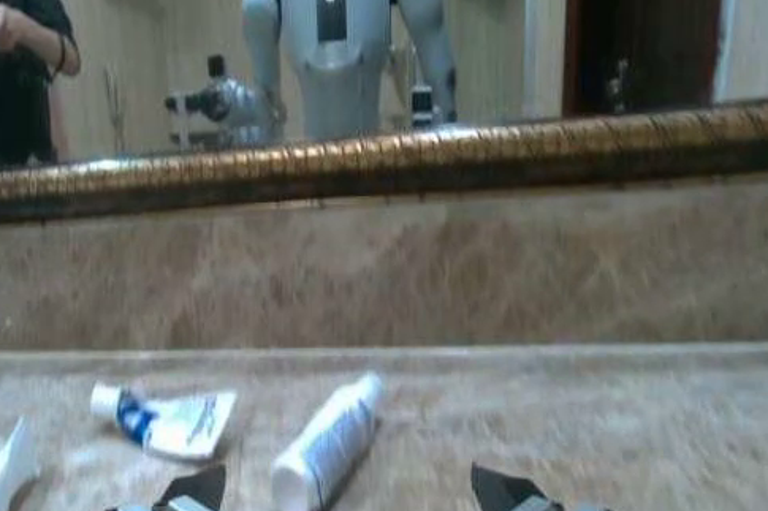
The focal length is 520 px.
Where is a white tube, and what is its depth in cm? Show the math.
Position in the image: (315, 462)
Opposite edges: (304, 429), (354, 464)
Size in pixels = sqrt((354 - 304)^2 + (464 - 429)^2) = 61 px
Actual size ≈ 4.4 cm
Depth = focal length * actual size / size in pixels = 520 * 4.4 / 61 = 37.5 cm
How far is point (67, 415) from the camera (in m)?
0.526
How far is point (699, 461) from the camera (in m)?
0.381
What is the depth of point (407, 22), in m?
1.334
